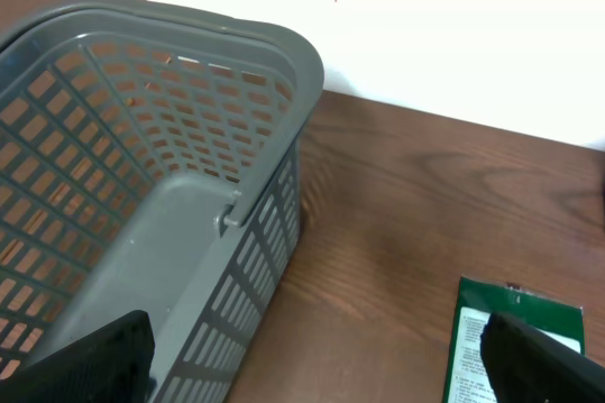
Operator: Along the horizontal axis, does the gripper sit right of the grey basket @ (x=135, y=103)? Answer in JSON.
Robot: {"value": true}
Operator: In terms of the image's left and right, which way does the green wipes pack @ (x=551, y=317) go to reach the grey basket @ (x=135, y=103)? Answer in JSON.
Robot: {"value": "left"}
Operator: What vertical direction in the picture is the grey basket @ (x=135, y=103) from the green wipes pack @ (x=551, y=317), up or down? Answer in JSON.
Robot: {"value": "up"}
Operator: Would going 20 centimetres forward take the gripper's fingertips beyond the green wipes pack @ (x=551, y=317)? Answer in JSON.
Robot: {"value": false}
